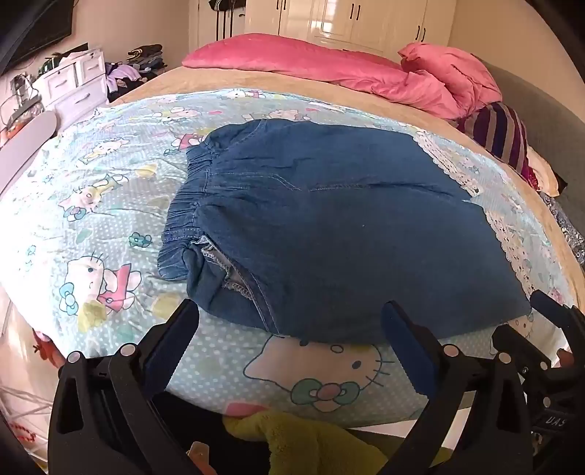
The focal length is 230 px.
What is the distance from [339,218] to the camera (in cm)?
22.1

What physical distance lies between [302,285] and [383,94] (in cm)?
85.7

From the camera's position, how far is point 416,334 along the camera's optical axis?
7.6 centimetres

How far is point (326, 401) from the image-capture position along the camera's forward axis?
0.437ft

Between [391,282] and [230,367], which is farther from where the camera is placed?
[391,282]

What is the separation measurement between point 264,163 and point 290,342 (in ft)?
0.675

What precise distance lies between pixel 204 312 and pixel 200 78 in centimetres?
90.2

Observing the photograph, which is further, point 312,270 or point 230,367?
point 312,270

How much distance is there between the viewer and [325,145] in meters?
0.309

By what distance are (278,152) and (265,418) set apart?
0.931 feet

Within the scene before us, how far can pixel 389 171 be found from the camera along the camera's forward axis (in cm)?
29.1

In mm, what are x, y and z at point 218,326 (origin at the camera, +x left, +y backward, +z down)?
(53, -151, 64)

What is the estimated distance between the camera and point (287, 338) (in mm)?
154

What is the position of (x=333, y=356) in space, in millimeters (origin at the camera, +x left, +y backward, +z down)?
(-32, -150, 87)

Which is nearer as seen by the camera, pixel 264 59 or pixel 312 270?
pixel 312 270

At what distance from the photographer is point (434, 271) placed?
192 mm

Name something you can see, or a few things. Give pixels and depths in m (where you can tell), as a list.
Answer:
- light blue cartoon-print sheet (109,204): 0.213 m
- elastic waistband (182,219): 0.183 m
- pink quilt (329,65): 0.696 m
- striped cushion (504,135)
- white dresser (73,84)

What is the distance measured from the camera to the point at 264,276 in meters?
0.154
